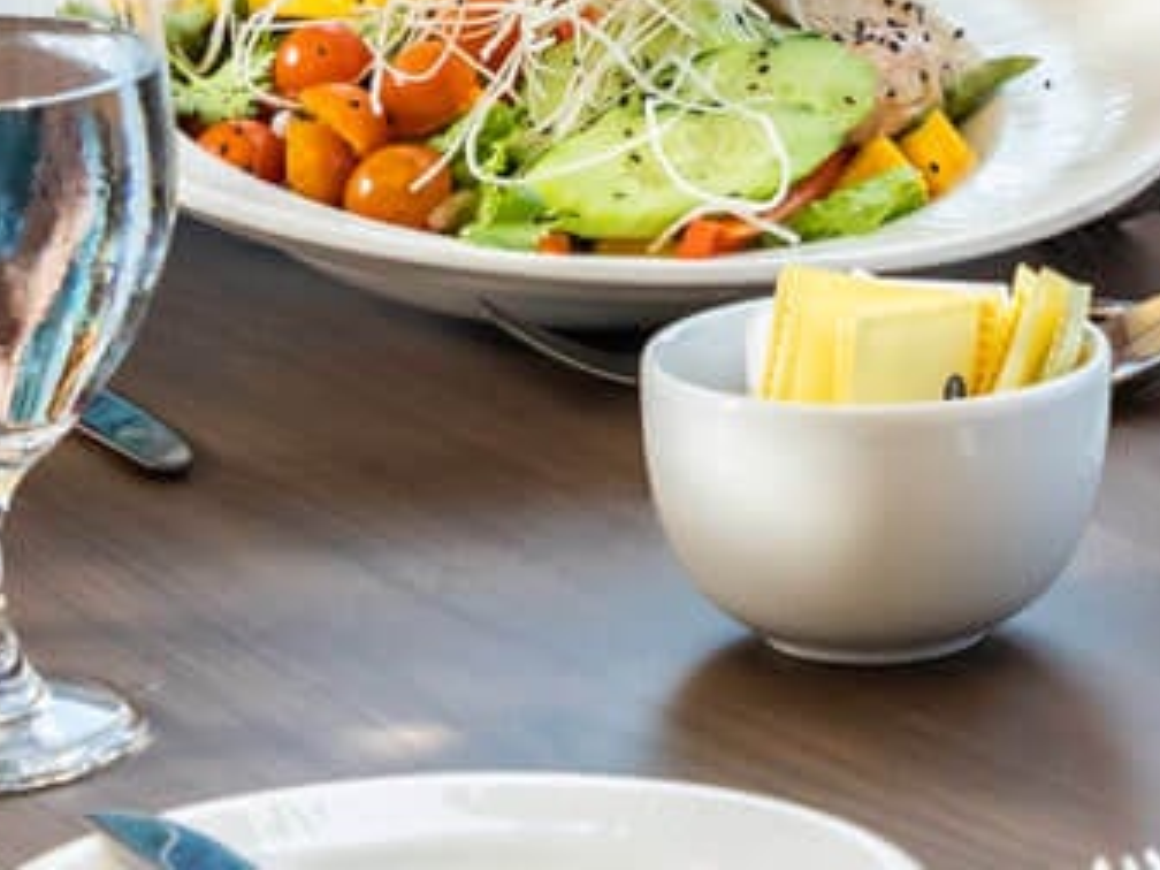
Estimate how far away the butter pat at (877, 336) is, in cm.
170.7
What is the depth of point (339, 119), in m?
1.92
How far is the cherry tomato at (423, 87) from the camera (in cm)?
192.3
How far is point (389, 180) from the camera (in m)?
1.89
